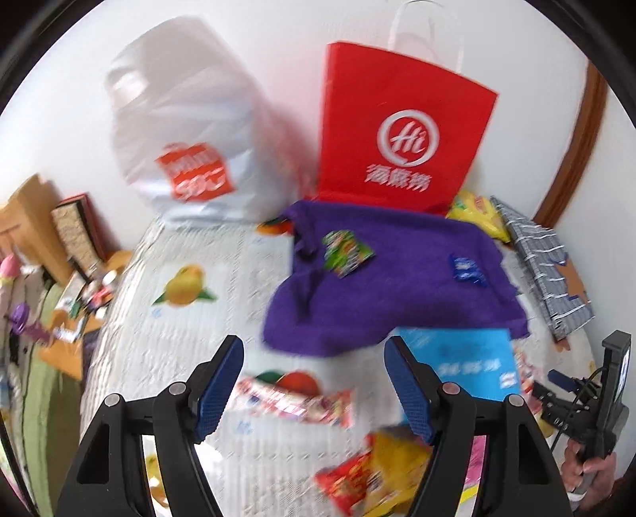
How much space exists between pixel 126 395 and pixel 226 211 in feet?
0.90

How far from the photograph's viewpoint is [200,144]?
0.738 feet

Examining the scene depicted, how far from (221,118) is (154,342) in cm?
25.8

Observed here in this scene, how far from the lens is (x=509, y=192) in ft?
1.49

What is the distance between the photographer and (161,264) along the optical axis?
11.78 inches

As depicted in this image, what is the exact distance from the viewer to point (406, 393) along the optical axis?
8.2cm

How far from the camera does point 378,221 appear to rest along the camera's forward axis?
367 mm

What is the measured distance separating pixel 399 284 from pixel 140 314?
33.8 centimetres

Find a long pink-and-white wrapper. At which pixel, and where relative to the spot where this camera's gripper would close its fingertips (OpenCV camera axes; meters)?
[294, 402], offset (-0.017, 0.075, 0.063)

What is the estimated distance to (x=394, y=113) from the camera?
0.807 feet

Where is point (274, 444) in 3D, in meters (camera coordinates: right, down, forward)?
(-0.036, 0.154, 0.185)

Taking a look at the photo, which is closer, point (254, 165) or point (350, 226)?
point (254, 165)

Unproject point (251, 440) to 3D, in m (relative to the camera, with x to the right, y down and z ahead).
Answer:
(-0.058, 0.152, 0.184)

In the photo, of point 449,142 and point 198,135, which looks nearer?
point 198,135

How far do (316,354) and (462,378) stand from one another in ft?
0.47

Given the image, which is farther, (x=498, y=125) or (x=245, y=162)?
(x=498, y=125)

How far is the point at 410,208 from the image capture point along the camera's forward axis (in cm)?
35.8

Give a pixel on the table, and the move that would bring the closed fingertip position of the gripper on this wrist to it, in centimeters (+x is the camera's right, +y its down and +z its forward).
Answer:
[179,338], offset (-15.1, 3.5, 10.8)

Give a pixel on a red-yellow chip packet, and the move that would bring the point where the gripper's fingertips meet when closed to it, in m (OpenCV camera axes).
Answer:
(373,477), offset (0.048, 0.127, 0.012)

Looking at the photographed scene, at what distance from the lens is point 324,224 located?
36.2cm
